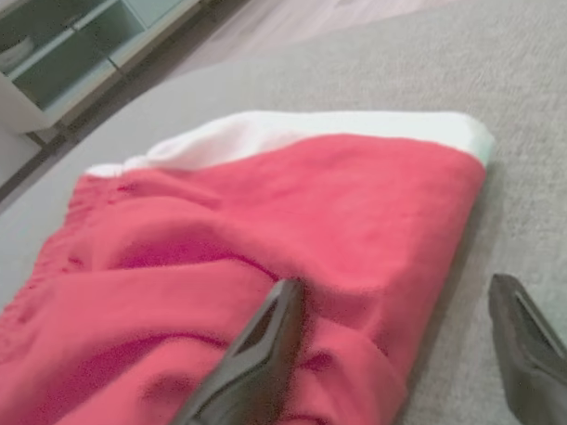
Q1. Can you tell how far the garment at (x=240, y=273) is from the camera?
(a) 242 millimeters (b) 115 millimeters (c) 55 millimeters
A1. b

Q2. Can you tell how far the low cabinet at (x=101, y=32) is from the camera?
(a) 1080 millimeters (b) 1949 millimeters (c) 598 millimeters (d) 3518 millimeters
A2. b

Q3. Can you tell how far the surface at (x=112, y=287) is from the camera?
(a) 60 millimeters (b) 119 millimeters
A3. b

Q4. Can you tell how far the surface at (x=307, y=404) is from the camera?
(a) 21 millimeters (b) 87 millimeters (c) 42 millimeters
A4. b

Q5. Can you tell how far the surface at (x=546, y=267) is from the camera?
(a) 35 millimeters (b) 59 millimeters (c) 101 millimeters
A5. c

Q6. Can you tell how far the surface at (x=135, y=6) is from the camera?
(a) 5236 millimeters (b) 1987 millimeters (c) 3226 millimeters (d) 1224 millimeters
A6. b

